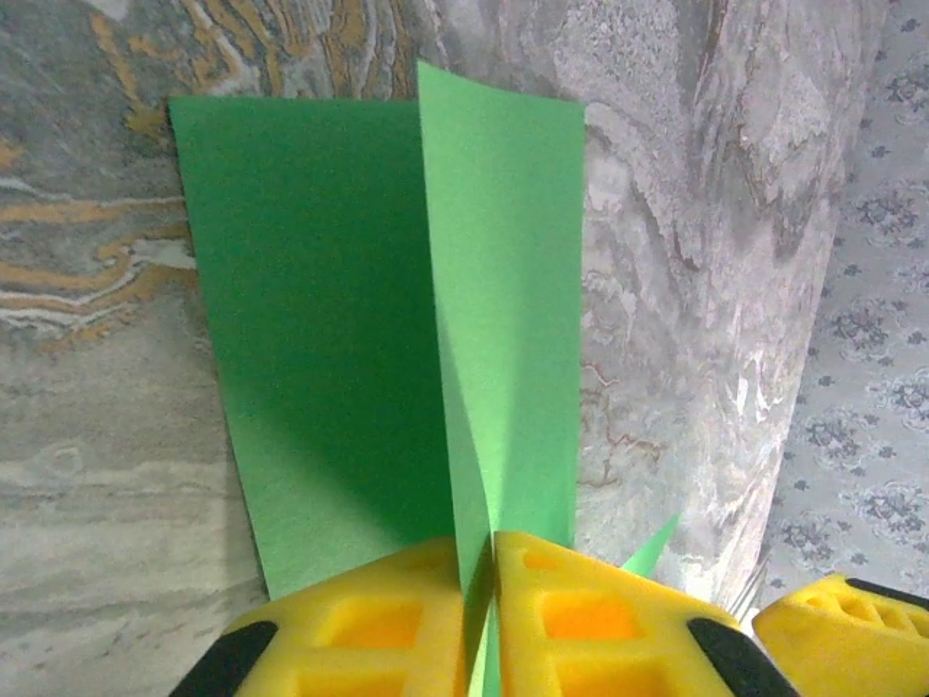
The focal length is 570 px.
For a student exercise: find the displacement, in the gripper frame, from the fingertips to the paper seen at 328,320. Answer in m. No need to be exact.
left by 0.02 meters, up by 0.04 meters, forward by 0.02 meters

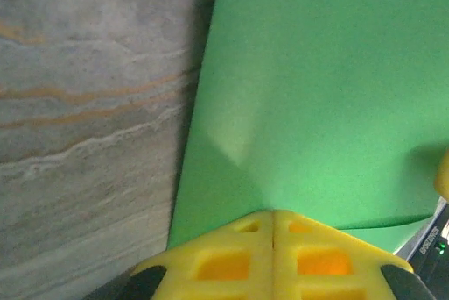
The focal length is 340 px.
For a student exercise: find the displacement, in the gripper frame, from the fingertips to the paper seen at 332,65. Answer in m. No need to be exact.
right by 0.01 meters, up by 0.04 meters, forward by 0.01 meters

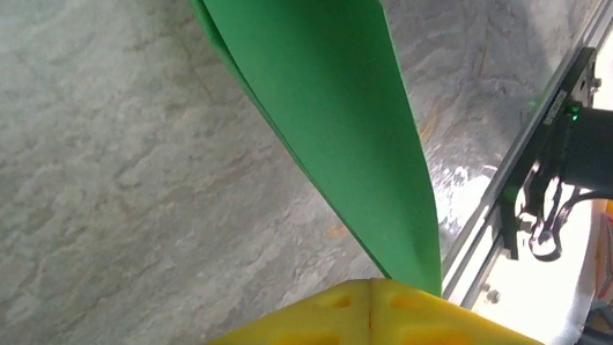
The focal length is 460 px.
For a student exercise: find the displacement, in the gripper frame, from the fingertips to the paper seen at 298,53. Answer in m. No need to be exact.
left by 0.01 meters, up by 0.05 meters, forward by 0.02 meters

